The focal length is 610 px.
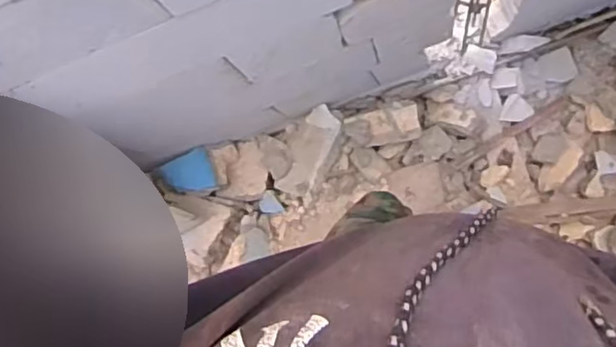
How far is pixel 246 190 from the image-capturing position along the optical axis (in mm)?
1593

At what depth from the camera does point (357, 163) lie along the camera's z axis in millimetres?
1540

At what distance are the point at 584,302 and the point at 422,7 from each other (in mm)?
901

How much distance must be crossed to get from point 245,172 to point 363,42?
0.549 meters

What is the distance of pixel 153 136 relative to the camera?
1328 mm

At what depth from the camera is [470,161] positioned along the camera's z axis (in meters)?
1.526

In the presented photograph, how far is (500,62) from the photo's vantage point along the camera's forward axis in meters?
1.527

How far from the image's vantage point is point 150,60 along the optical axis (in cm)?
103.4

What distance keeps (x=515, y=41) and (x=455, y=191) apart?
0.382 metres

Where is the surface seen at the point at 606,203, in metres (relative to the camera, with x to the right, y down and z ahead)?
(0.709, 0.071, 1.478)

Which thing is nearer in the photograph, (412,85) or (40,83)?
(40,83)

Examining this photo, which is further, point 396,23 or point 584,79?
point 584,79

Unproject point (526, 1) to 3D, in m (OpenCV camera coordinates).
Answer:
(0.454, -0.358, 1.303)

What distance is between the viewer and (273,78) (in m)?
1.254

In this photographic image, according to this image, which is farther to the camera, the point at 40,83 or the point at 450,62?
the point at 450,62

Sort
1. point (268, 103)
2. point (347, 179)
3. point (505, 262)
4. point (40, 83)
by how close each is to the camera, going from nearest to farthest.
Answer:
point (505, 262), point (40, 83), point (268, 103), point (347, 179)

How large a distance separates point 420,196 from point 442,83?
0.289 m

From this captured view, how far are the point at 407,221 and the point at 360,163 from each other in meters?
1.060

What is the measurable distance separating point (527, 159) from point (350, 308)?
1.387m

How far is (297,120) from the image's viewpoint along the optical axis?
1618 millimetres

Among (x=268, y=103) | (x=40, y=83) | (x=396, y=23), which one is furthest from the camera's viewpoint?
(x=268, y=103)

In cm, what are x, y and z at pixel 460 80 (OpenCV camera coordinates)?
(37.6, -23.0, 153.6)

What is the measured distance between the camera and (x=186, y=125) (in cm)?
131.9
